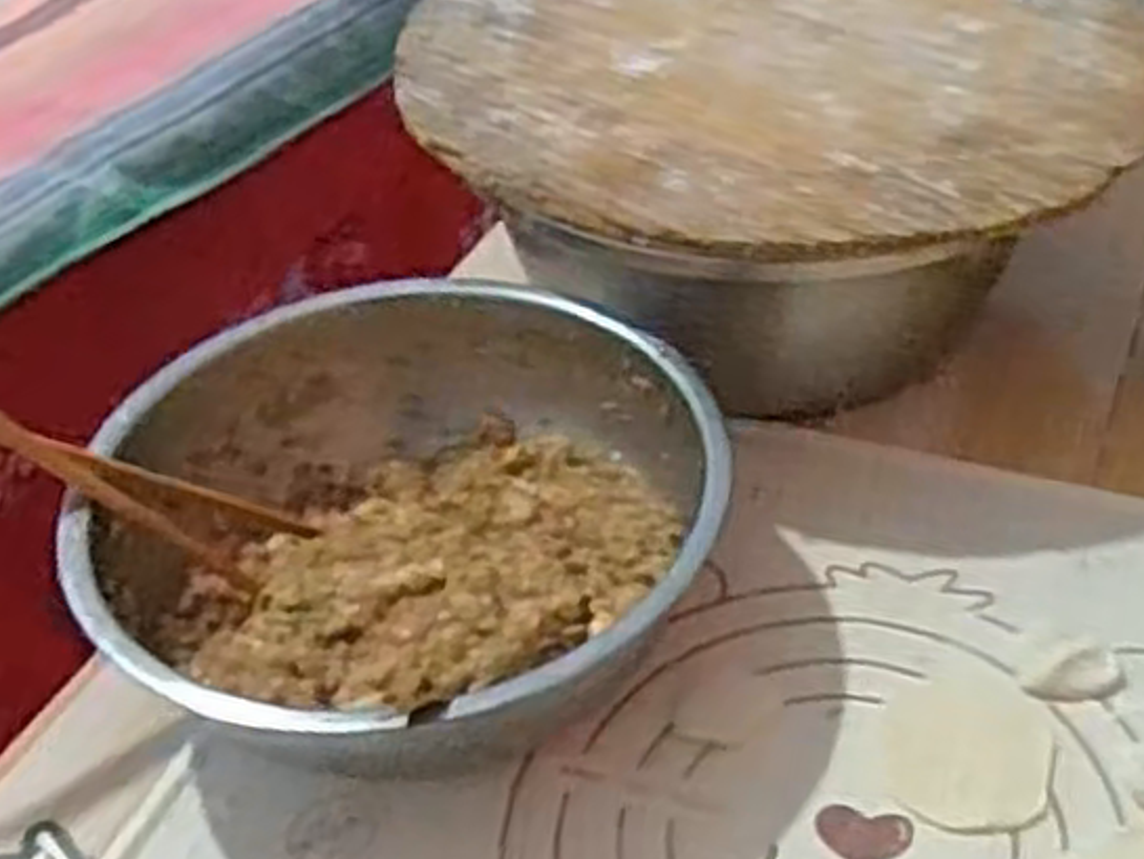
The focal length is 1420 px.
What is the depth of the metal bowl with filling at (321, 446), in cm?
54.8
